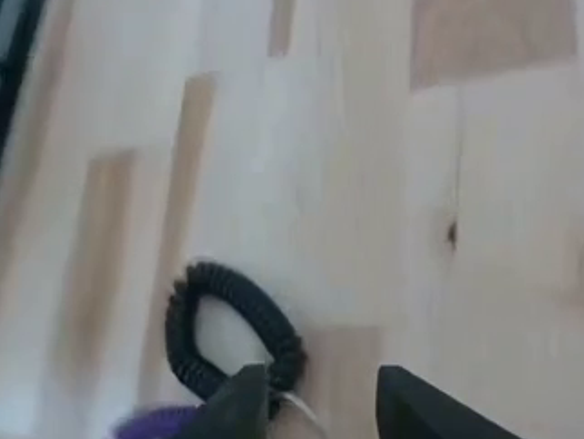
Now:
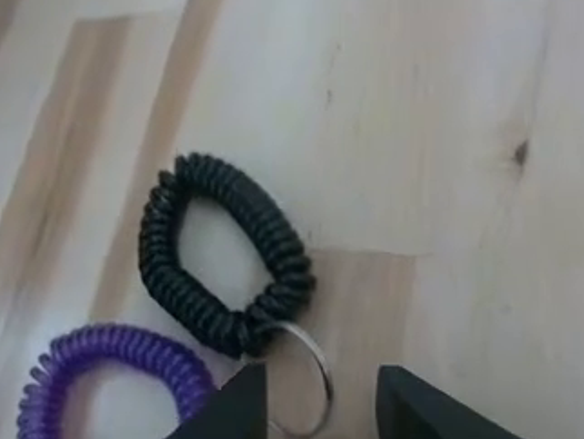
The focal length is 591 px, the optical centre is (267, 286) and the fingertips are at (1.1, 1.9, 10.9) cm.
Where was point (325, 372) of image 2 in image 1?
[320, 429]
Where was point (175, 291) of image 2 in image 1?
[199, 375]
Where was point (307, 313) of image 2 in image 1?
[302, 383]
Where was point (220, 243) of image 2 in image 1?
[229, 334]
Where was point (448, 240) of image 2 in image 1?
[403, 310]
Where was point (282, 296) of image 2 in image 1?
[281, 372]
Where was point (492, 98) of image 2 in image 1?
[424, 189]
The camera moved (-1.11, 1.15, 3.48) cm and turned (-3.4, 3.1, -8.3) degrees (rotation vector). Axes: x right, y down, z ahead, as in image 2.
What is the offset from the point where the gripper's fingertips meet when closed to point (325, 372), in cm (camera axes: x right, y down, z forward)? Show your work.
Same point in image 1: (320, 429)
Lens distortion: small
Without the rotation = (320, 429) rotated by (3.4, -3.1, 8.3) degrees = (269, 396)
Disparity in x = 269 − 325 = -56 px
Pixels from centre = 269 − 267 = 2 px
Depth = (focal length × move right − pixels from centre × move ahead) / disparity = (591 × (-1.11) − 2 × 3.48) / (-56) = (-656.01 − 6.96) / (-56) = -662.97 / (-56) = 11.8 cm
Right of the camera = (x − centre x) × depth / focal length = (325 − 267) × 11.8 / 591 = 1.2 cm
Down from the camera = (y − centre y) × depth / focal length = (372 − 286) × 11.8 / 591 = 1.7 cm
From the fingertips = (right, down, depth) − fingertips = (1.2, 1.7, 11.8) − (1.1, 1.9, 10.9) = (0.1, -0.2, 0.9) cm
Between the fingers? maybe
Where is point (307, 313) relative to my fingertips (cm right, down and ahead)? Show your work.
Same point in image 1: (302, 383)
Lens distortion: small
Without the rotation = (302, 383) rotated by (3.4, -3.1, 8.3) degrees = (258, 349)
Disparity in x = 258 − 307 = -49 px
Pixels from centre = 258 − 267 = -9 px
Depth = (focal length × move right − pixels from centre × move ahead) / disparity = (591 × (-1.11) − (-9) × 3.48) / (-49) = (-656.01 − (-31.32)) / (-49) = -624.69 / (-49) = 12.7 cm
Right of the camera = (x − centre x) × depth / focal length = (307 − 267) × 12.7 / 591 = 0.9 cm
Down from the camera = (y − centre y) × depth / focal length = (313 − 286) × 12.7 / 591 = 0.6 cm
From the fingertips = (right, down, depth) − fingertips = (0.9, 0.6, 12.7) − (1.1, 1.9, 10.9) = (-0.2, -1.3, 1.8) cm
Between the fingers? no
